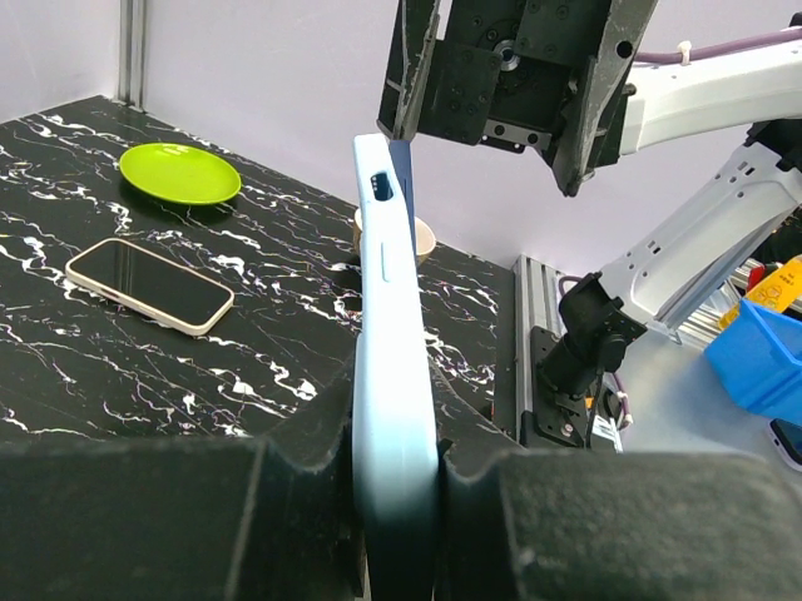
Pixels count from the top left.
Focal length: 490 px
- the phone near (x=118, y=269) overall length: 0.155 m
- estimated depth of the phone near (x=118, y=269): 0.496 m
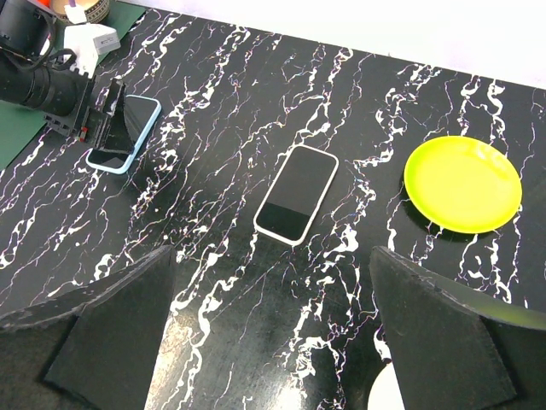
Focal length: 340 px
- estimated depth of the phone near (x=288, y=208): 0.472 m
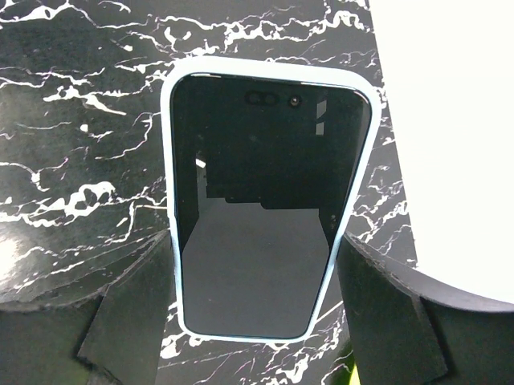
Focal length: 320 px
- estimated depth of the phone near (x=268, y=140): 0.112 m
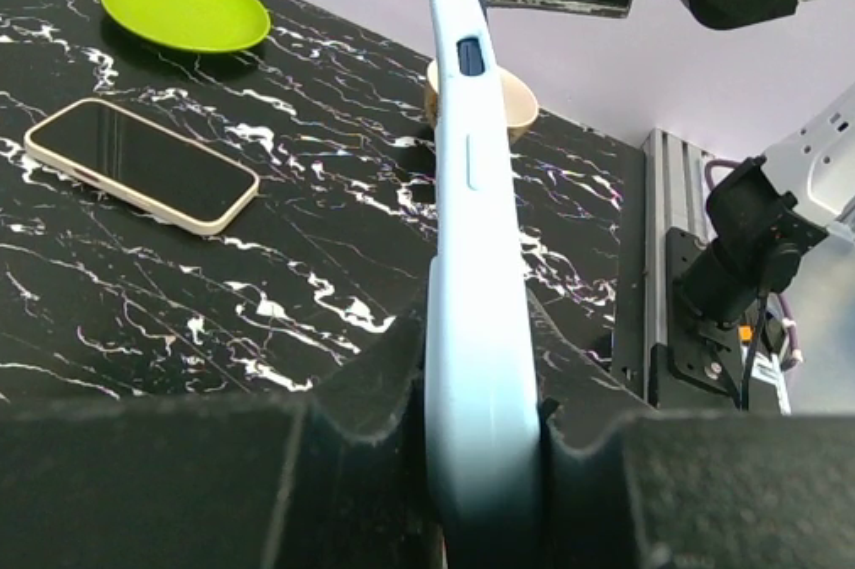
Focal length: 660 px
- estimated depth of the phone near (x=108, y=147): 0.482 m
